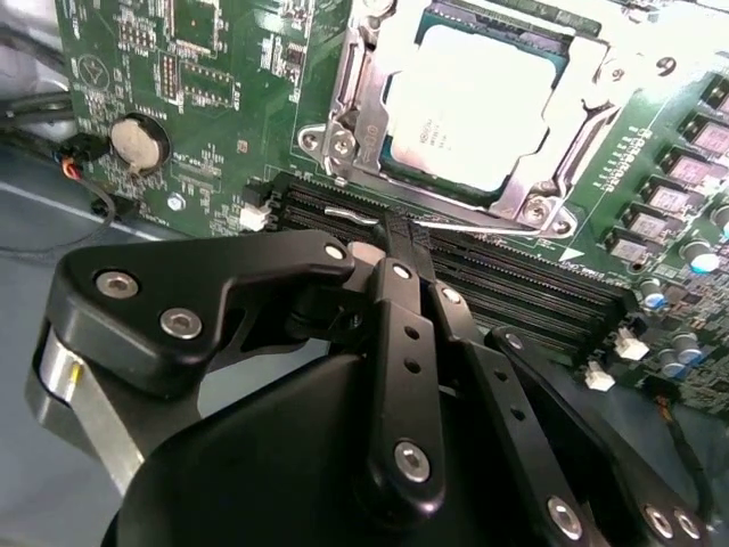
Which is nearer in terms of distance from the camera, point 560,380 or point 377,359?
point 377,359

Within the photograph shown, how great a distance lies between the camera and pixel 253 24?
0.465 ft

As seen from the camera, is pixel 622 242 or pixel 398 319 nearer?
pixel 398 319

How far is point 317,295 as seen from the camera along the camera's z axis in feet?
0.362

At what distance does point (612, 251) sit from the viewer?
15.4 cm

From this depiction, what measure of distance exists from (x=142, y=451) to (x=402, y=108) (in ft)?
0.383

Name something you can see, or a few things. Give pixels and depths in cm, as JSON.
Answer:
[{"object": "silvery-grey cpu", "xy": [473, 108], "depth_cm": 13.4}, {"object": "green motherboard", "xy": [216, 101], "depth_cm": 16.0}]

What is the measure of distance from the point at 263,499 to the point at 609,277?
154 mm

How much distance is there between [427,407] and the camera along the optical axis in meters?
0.075

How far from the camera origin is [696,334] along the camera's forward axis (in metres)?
0.174

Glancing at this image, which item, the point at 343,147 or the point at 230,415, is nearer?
the point at 230,415

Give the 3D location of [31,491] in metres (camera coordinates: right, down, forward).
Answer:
(-0.087, 0.058, 0.118)

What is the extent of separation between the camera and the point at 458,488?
0.072 metres

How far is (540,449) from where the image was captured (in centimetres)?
7.7

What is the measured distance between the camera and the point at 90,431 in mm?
69

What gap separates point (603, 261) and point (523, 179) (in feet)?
0.159

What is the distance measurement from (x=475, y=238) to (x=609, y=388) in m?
0.095

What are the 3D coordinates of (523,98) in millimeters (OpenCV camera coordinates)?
(47, -50, 130)
